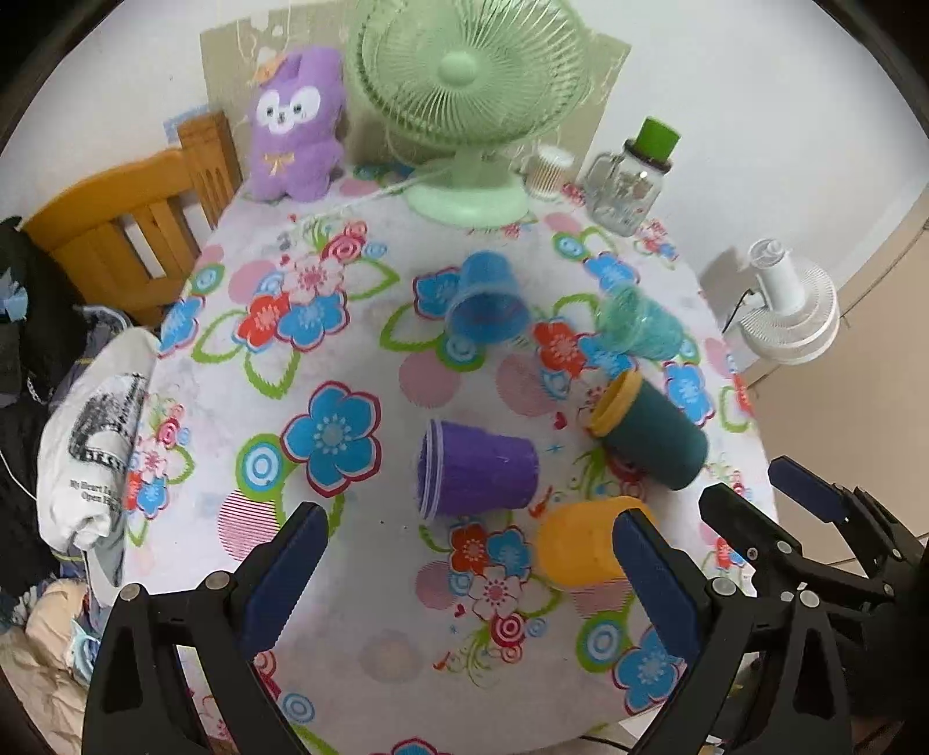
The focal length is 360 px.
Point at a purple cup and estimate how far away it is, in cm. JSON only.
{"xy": [476, 467], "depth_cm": 21.8}
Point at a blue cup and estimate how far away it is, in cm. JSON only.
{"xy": [485, 304], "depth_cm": 33.8}
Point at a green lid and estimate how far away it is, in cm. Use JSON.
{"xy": [658, 140], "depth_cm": 31.6}
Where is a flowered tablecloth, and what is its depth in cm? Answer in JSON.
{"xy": [360, 360], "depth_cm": 30.7}
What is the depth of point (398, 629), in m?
0.221
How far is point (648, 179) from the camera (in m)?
0.363
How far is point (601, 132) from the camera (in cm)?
41.8
